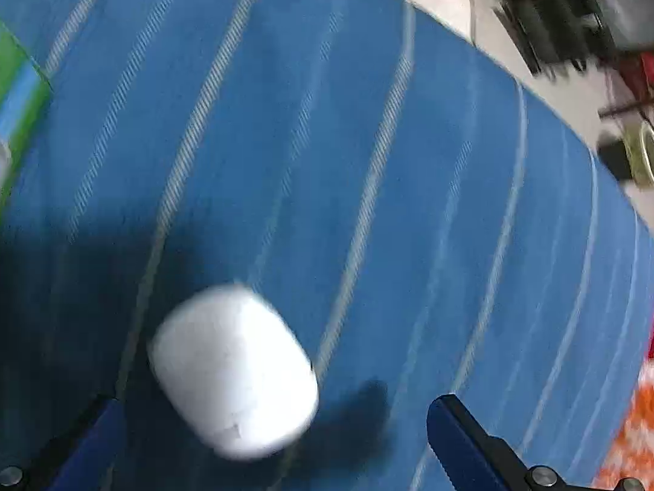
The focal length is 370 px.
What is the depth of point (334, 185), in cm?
13.5
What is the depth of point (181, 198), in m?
0.127
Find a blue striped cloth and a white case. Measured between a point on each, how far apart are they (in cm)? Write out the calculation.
Blue striped cloth: at (331, 132), depth: about 13.2 cm
White case: at (235, 377), depth: about 11.9 cm
Gap across the image: about 9.6 cm
Depth gap = 13.2 - 11.9 = 1.3 cm
Total distance = sqrt(gap across the image^2 + depth gap^2) = sqrt(9.6^2 + 1.3^2) = 9.7 cm
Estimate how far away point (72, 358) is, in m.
0.126
